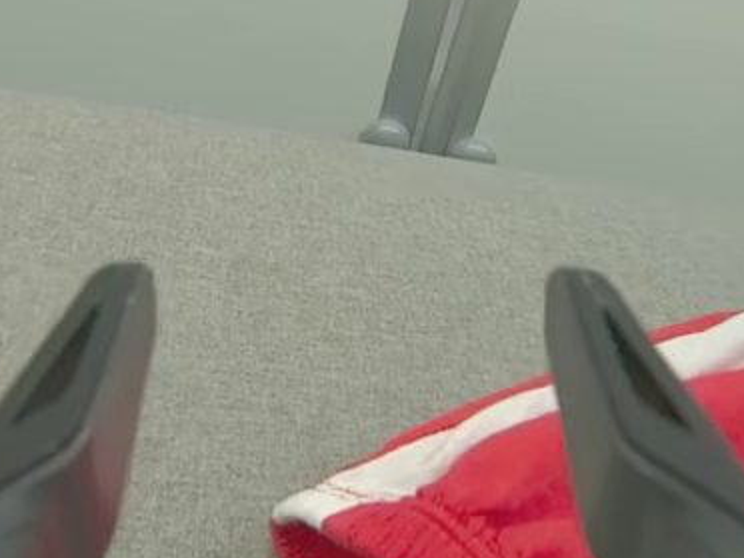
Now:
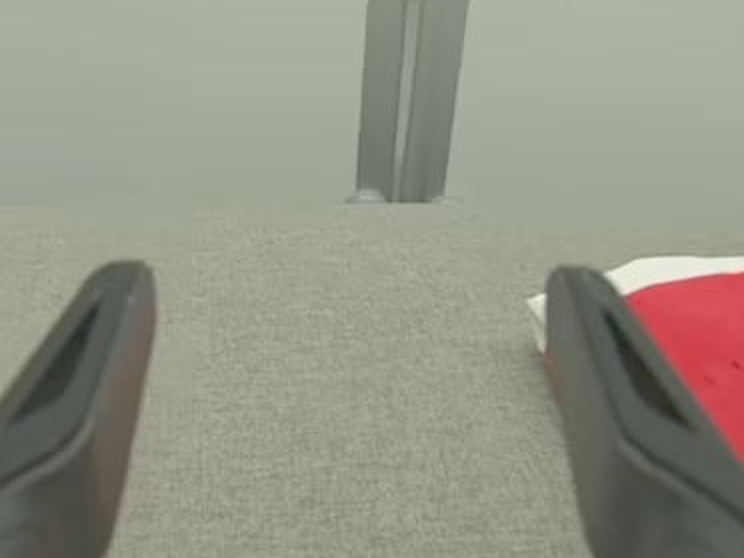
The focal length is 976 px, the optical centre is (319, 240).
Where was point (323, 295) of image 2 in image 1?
[357, 268]
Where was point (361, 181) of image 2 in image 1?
[385, 105]
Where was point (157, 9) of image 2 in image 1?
out of view
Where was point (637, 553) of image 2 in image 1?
on the gripper
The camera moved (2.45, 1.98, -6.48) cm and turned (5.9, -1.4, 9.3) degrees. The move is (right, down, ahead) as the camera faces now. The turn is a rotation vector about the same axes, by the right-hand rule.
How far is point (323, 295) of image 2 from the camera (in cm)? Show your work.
Match in image 1: (357, 268)
Lens distortion: small
Without the rotation = (357, 268) rotated by (-5.9, 1.4, -9.3) degrees = (393, 360)
Parallax in x = 393 - 323 = 70 px
Pixels from centre = 393 - 319 = 74 px
Depth = (focal length * move right - pixels from centre * move ahead) / parallax = (976 * 2.45 - 74 * (-6.48)) / 70 = (2391.2 - (-479.52)) / 70 = 2870.72 / 70 = 41.0 cm
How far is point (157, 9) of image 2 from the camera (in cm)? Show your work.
Match in image 1: out of view, so can't triangulate
Estimated depth ~ 75.9 cm
